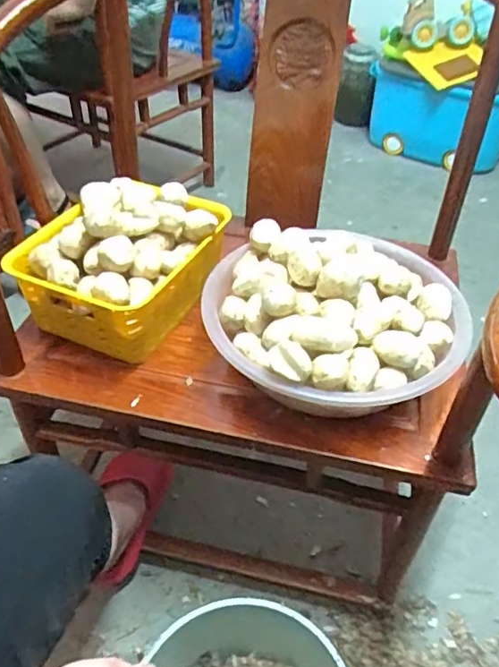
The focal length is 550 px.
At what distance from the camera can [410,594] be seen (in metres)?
0.875

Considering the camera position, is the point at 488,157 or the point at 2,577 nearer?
the point at 2,577

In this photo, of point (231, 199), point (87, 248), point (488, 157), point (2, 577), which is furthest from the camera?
point (488, 157)

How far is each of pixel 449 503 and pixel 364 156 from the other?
4.546 feet

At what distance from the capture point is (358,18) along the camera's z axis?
1909mm

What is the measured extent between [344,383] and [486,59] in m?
0.457

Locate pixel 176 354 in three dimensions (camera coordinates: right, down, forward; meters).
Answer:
(-0.093, 0.027, 0.705)

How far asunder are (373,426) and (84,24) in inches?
40.54

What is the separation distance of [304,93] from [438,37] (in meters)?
1.267

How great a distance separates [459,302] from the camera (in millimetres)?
648

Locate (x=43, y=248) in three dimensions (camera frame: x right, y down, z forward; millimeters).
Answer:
(-252, -104, 679)

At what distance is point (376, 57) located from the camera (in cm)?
199.0

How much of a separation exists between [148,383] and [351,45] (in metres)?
1.794

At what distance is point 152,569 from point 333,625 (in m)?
0.292

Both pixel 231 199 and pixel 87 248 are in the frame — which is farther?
pixel 231 199

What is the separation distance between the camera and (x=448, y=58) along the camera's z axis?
1784 millimetres

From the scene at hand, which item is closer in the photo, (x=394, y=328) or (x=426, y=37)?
(x=394, y=328)

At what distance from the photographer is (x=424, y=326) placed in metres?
0.609

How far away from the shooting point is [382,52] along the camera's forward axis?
1.940 meters

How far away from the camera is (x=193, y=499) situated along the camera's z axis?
97.8cm

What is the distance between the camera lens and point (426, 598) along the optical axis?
0.873m

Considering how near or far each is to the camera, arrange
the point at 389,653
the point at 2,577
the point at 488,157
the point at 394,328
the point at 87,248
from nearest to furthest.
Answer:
the point at 2,577, the point at 394,328, the point at 87,248, the point at 389,653, the point at 488,157

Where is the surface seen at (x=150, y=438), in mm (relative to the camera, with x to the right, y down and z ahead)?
(-126, 133, 705)
